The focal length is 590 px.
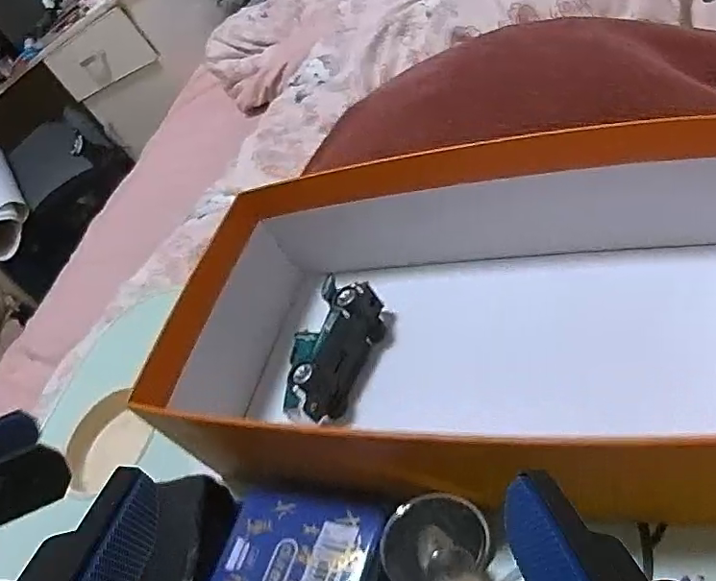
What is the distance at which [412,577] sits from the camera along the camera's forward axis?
0.151 metres

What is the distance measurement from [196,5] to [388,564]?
1.263m

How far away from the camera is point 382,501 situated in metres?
0.176

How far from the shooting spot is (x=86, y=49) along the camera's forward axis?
44.64 inches

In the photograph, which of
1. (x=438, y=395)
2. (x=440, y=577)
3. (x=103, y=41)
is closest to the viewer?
(x=440, y=577)

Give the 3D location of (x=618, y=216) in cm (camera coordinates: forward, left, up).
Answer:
(21.1, -10.0, 2.9)

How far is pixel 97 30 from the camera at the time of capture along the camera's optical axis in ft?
3.660

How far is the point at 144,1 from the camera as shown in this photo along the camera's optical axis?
110.9 centimetres

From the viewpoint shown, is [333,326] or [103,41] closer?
[333,326]

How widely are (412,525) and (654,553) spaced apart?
7.4 centimetres

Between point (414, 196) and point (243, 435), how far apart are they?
0.378 ft

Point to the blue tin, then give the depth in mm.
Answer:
(298, 575), 167 mm

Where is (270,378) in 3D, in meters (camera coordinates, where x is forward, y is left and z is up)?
(0.247, 0.037, -0.037)

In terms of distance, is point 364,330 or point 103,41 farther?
point 103,41

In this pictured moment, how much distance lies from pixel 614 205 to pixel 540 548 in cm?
15.4

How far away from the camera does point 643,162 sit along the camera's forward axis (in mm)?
191

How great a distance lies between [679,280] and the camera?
0.663ft

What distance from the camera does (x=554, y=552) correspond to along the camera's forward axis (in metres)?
0.085
